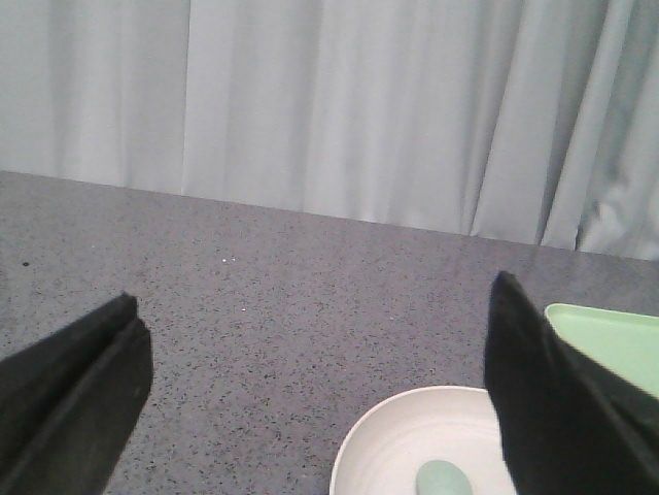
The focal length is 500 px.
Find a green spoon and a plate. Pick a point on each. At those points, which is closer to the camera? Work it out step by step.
Green spoon: at (438, 476), depth ≈ 34.6 cm
Plate: at (417, 427), depth ≈ 38.6 cm
Compare the depths: 34.6 < 38.6
Answer: green spoon
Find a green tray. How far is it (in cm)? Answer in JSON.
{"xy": [616, 339], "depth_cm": 55.1}
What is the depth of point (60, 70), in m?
0.71
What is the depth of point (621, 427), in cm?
6.8
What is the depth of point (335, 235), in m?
0.71
